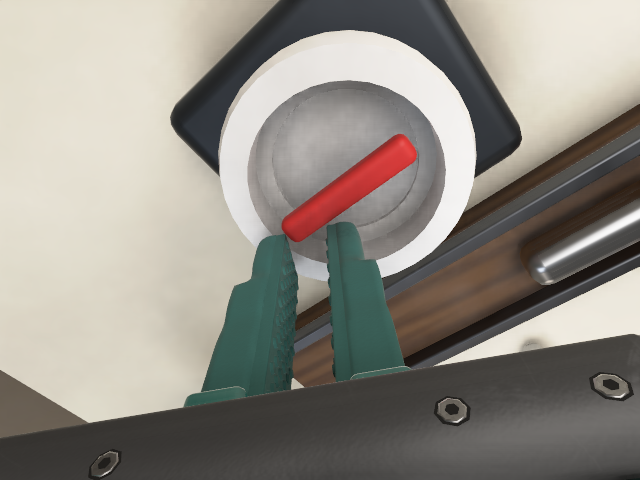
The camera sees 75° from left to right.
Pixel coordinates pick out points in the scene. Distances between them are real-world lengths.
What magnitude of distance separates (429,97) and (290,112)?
4.9 cm

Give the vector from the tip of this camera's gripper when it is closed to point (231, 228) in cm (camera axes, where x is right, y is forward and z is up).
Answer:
(-5.7, 12.8, 1.2)

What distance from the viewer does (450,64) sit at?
0.173 meters

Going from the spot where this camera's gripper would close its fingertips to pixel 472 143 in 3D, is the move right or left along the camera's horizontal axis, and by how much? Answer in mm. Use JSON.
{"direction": "right", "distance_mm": 53}

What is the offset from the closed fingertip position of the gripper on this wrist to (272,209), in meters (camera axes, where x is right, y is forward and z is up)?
(-0.016, 0.014, 0.017)

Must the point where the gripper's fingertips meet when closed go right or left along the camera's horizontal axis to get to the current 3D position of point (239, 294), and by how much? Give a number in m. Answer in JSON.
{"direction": "left", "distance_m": 0.020}

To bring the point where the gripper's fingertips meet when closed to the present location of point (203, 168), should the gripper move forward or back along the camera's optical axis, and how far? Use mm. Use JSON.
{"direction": "forward", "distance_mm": 107}

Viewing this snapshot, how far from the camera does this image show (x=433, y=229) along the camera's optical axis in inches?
5.95

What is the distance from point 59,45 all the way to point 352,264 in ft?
0.715

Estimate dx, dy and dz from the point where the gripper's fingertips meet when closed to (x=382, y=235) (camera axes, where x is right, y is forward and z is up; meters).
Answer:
(0.029, 0.018, 0.006)

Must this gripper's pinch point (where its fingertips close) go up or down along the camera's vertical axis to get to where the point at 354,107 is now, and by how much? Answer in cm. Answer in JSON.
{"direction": "up", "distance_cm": 5.2}

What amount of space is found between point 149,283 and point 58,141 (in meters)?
0.113

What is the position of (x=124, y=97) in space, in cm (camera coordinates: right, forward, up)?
(-11.3, 23.9, 8.2)

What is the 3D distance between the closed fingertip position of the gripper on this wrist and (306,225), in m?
0.016

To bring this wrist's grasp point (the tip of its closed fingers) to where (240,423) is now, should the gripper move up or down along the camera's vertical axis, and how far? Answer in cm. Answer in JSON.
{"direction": "down", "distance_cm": 2.3}

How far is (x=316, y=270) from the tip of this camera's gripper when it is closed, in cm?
1.3

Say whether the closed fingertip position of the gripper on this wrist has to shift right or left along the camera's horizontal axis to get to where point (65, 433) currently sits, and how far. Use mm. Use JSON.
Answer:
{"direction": "left", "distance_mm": 39}

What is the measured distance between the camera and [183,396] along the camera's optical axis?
14.79 inches

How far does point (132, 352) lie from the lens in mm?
349

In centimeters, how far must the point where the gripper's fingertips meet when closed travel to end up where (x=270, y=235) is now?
1.7
